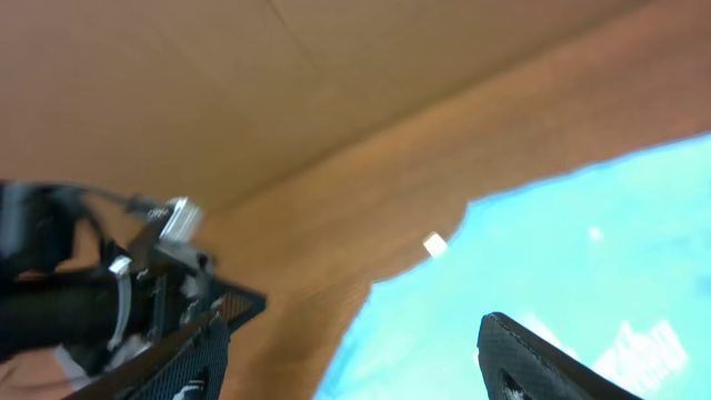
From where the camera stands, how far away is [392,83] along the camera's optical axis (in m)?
0.654

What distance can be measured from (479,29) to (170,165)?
60.9cm

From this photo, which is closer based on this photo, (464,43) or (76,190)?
(76,190)

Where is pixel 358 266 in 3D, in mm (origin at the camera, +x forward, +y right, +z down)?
(579, 10, 108)

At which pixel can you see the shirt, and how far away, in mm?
[556, 256], 454 mm

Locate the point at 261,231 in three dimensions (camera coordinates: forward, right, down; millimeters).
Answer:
(726, -182, 67)

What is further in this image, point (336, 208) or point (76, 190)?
point (336, 208)

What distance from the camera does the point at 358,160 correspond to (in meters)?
0.708

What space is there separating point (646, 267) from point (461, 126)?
34.1 cm

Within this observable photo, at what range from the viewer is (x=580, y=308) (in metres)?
0.413

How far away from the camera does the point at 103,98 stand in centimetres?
56.0

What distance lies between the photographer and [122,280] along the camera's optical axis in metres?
0.304

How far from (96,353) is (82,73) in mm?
428

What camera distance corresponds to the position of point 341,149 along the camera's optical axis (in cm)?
74.6

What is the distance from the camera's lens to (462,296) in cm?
48.1

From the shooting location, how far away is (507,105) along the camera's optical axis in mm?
615

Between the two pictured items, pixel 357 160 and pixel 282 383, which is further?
pixel 357 160

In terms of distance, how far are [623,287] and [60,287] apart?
55.0 cm
